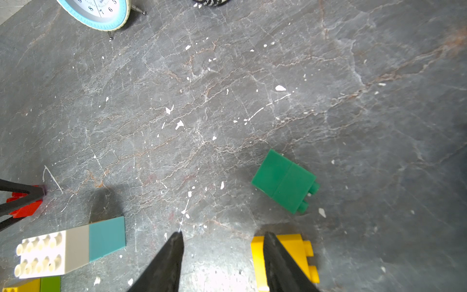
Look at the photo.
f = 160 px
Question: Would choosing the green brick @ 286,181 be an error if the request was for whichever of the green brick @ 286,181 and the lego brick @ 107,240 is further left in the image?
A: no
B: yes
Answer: B

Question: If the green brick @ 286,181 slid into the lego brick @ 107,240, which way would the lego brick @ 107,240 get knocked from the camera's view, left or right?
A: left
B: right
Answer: A

